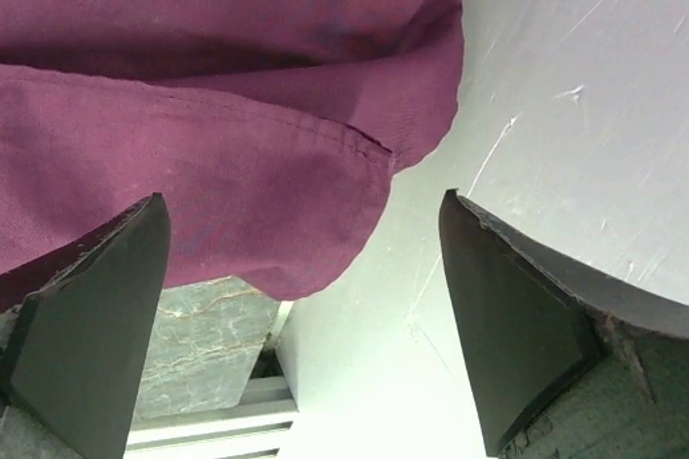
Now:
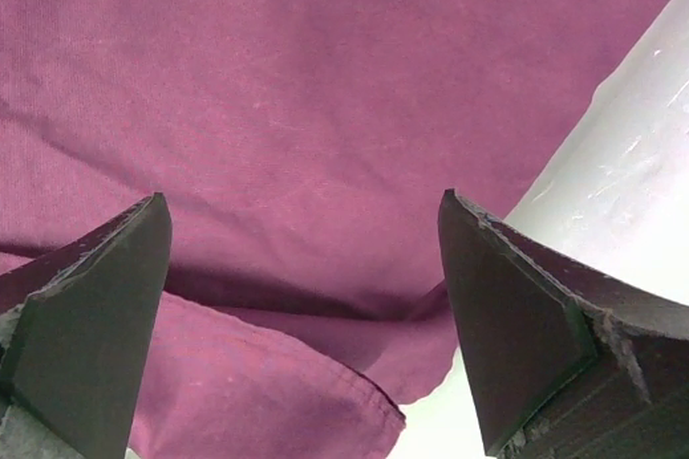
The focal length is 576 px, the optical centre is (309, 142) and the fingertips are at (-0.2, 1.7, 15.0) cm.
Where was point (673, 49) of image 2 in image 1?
out of view
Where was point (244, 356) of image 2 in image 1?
[178, 136]
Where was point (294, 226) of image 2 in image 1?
out of view
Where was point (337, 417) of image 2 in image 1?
[309, 178]
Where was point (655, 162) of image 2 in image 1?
out of view
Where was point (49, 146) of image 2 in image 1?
out of view
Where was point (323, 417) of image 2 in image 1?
[292, 182]
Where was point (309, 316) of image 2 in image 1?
[253, 70]
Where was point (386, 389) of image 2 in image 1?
[365, 129]
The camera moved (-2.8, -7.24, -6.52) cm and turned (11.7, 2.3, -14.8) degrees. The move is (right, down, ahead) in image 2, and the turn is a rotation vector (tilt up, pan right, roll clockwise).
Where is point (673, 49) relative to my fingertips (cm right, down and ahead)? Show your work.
Match in image 1: out of view, so can't triangulate
Depth ≈ 30.4 cm
Right of the camera ≈ 19.5 cm
Down from the camera ≈ -5.0 cm
From the fingertips = (right, down, depth) − fingertips = (19.5, -5.0, 30.4) − (-0.2, 1.7, 15.0) = (19.7, -6.7, 15.4) cm
If I closed now, would that point be between the fingertips? no
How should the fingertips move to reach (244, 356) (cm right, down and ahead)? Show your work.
Match in image 1: (178, 136)
Lens distortion: small
Corrected for the turn = (178, 136) rotated by (-11.7, -2.3, 14.8) degrees = (142, 217)
Parallax in y = 217 − 356 = -139 px
Pixels from centre = 217 − 142 = 75 px
Depth = (focal length × move down − pixels from centre × move ahead) ÷ parallax = (576 × (-7.24) − 75 × (-6.52)) ÷ (-139) = (-4170.24 − (-489)) ÷ (-139) = -3681.24 ÷ (-139) = 26.5 cm
Right of the camera = (x − centre x) × depth ÷ focal length = (244 − 309) × 26.5 ÷ 576 = -3.0 cm
Down from the camera = (y − centre y) × depth ÷ focal length = (356 − 142) × 26.5 ÷ 576 = 9.8 cm
From the fingertips = (right, down, depth) − fingertips = (-3.0, 9.8, 26.5) − (-0.2, 1.7, 15.0) = (-2.8, 8.1, 11.5) cm
If I closed now, would that point be between the fingertips? no
